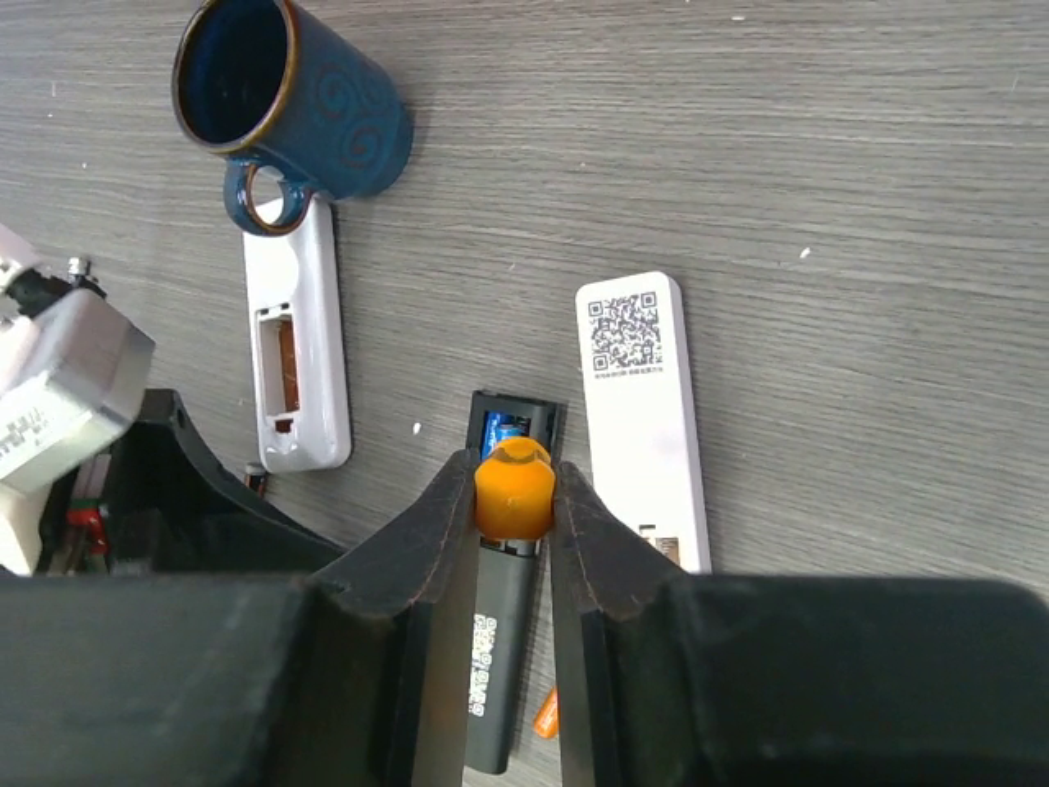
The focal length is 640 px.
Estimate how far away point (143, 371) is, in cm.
17.5
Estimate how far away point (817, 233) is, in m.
0.219
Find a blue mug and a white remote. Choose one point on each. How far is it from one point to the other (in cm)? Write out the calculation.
Blue mug: at (289, 105), depth ≈ 22.4 cm
White remote: at (631, 318), depth ≈ 22.5 cm
Difference across the image ≈ 14.2 cm
Depth difference = 22.5 - 22.4 = 0.1 cm
Total distance = √(difference across the image² + depth difference²) = √(14.2² + 0.1²) = 14.2 cm
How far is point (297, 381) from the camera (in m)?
0.294
